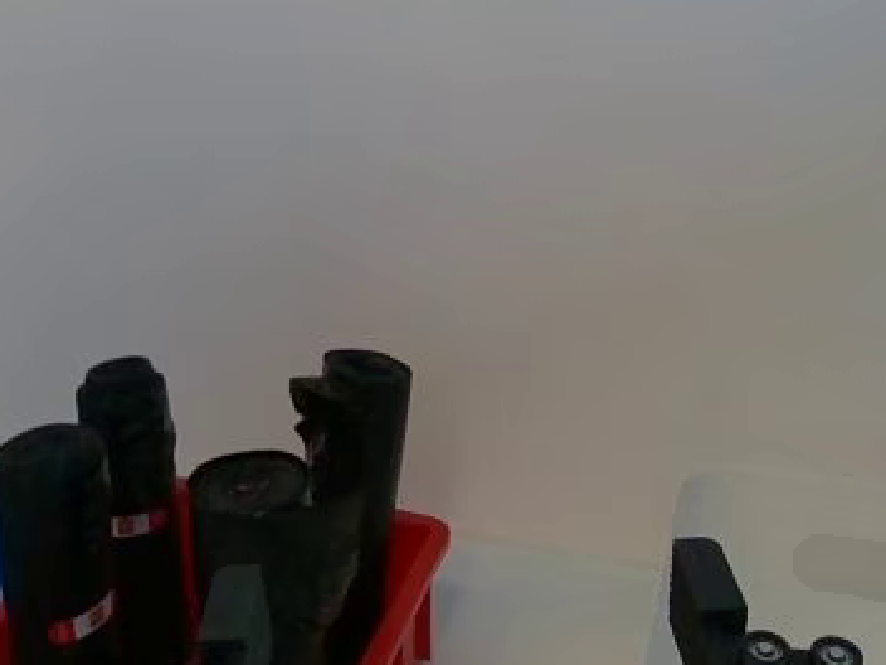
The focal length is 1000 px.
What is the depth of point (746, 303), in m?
0.527
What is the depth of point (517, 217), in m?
0.551
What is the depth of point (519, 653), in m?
0.521
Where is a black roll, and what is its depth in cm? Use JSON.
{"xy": [44, 474], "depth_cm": 37.0}
